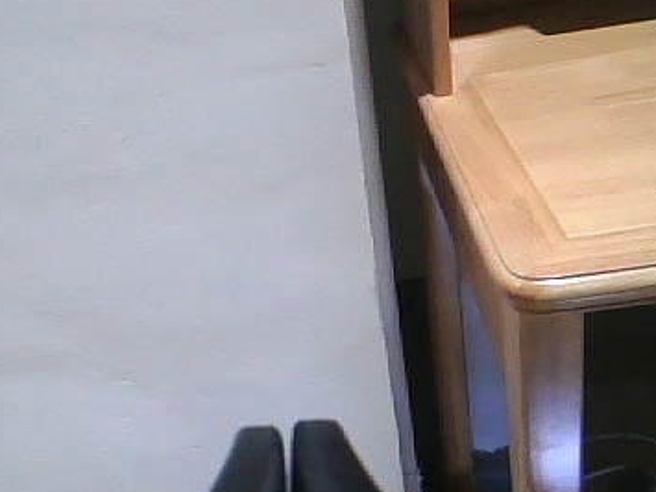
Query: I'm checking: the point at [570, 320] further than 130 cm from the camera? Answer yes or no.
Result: no
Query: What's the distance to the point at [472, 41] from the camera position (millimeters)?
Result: It's 870 mm away.
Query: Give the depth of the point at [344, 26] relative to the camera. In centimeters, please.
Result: It's about 72.6 cm away.
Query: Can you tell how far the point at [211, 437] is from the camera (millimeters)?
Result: 918 mm from the camera.
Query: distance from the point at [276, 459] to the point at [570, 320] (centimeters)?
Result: It's about 45.4 cm.
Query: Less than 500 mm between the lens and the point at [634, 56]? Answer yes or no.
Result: no
